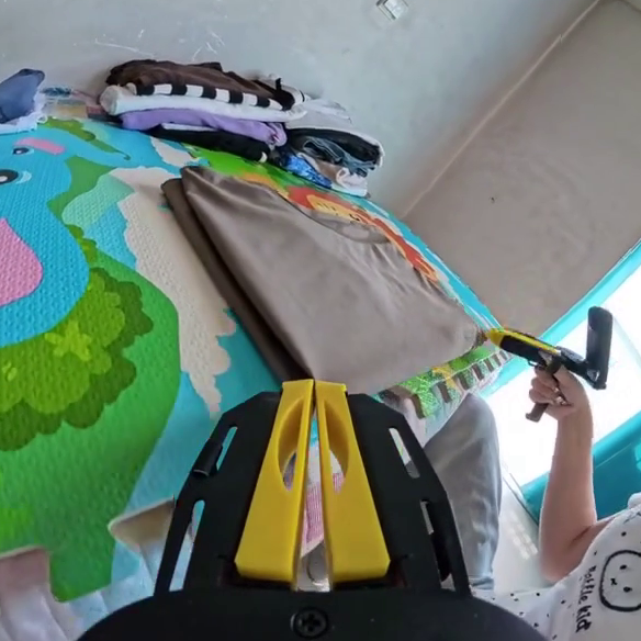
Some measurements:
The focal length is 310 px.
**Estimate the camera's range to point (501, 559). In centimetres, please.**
about 123.9 centimetres

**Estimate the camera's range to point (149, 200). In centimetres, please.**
about 37.6 centimetres

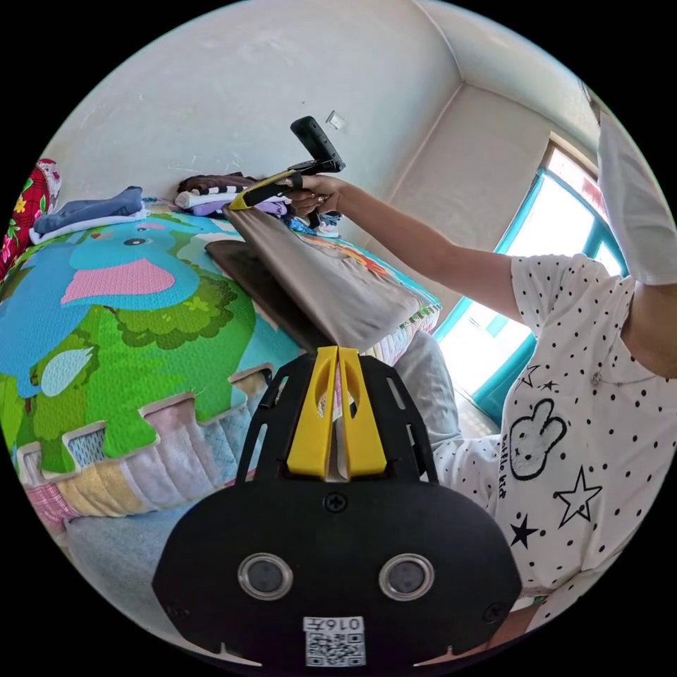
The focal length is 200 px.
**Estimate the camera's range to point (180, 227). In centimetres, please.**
about 41.3 centimetres

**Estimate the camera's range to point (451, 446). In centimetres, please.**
about 39.9 centimetres

